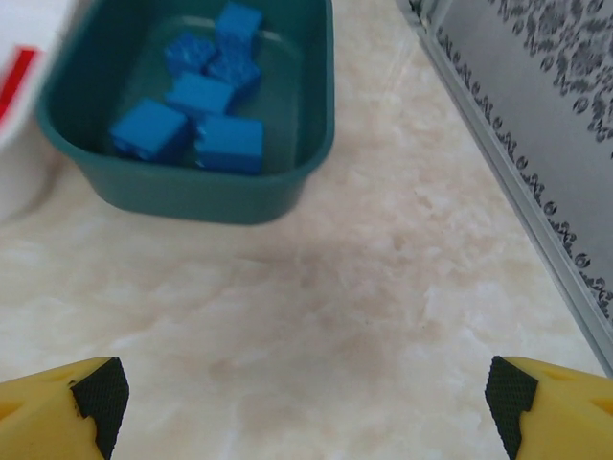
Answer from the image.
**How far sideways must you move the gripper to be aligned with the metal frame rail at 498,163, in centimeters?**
To be in line with the metal frame rail at 498,163, the fingertips should slide 19.1 cm to the right.

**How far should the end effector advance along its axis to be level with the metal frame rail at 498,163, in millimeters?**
The gripper's remaining advance to be level with the metal frame rail at 498,163 is 295 mm.

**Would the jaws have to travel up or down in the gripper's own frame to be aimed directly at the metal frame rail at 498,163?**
To aim directly at the metal frame rail at 498,163, the end effector must shift, in its own frame, down.

